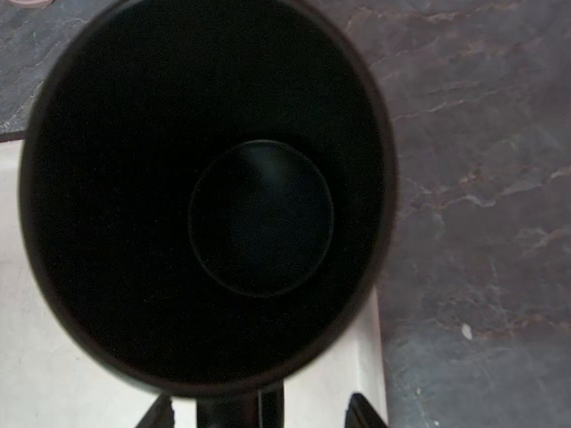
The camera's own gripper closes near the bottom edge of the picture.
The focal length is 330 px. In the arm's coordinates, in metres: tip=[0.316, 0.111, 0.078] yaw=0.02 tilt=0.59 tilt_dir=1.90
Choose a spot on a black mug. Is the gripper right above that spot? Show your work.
Black mug: pixel (209, 170)
Where the gripper would land: (256, 419)
Error right in the picture: about -0.033 m
Error up in the picture: about 0.083 m
Picture right, in the arm's axes = (cos(yaw), sin(yaw)) = (cos(0.02), sin(0.02)) = (1.000, 0.020)
Picture up, in the arm's axes = (-sin(yaw), cos(yaw)) = (-0.020, 1.000)
Move = error right * picture right + error up * picture up = -0.033 * (1.000, 0.020) + 0.083 * (-0.020, 1.000) = (-0.035, 0.082) m
Goal = tip + move = (0.316, 0.111) + (-0.035, 0.082) = (0.281, 0.193) m
Distance to move = sqrt((-0.035)^2 + 0.082^2) = 0.089 m
Lined up (within 0.02 m)? 0.089 >= 0.02, so no
